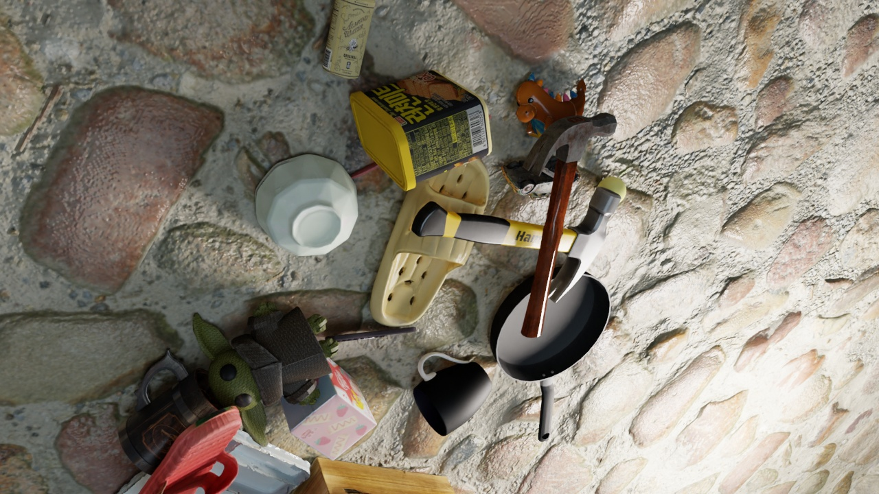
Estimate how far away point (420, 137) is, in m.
0.62
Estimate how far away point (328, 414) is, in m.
0.79
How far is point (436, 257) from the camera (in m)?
0.75
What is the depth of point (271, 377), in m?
0.72
